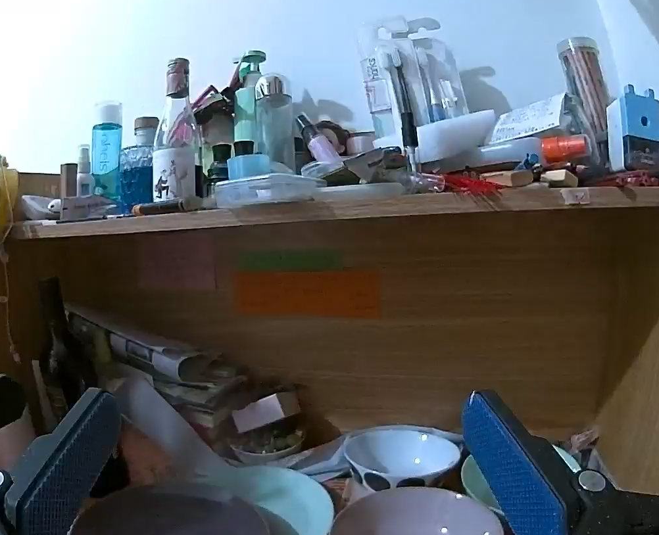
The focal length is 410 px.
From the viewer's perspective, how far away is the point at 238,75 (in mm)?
471

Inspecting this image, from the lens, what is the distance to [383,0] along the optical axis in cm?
48.0

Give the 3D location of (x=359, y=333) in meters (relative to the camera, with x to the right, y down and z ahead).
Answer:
(0.040, 0.087, 0.531)

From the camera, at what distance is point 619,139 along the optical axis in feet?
0.973

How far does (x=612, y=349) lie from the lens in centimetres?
41.3

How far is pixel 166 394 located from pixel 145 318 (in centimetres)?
19.6

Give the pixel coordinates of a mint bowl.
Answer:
(476, 480)

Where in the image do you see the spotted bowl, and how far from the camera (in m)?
(401, 457), 0.497 m

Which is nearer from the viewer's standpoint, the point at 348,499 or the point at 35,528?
the point at 35,528

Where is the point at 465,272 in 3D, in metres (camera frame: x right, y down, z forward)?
(0.169, 0.005, 0.485)

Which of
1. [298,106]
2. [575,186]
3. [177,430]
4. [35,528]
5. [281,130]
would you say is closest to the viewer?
[35,528]

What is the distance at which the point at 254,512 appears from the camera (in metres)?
0.353

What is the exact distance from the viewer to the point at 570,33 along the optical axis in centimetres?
42.4

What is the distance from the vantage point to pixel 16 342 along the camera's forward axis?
0.431m

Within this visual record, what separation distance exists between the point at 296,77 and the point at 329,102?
2.41 inches

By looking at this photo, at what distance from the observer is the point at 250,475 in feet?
1.500

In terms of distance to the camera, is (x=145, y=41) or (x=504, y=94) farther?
(x=145, y=41)

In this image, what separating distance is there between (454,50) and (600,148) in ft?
0.773
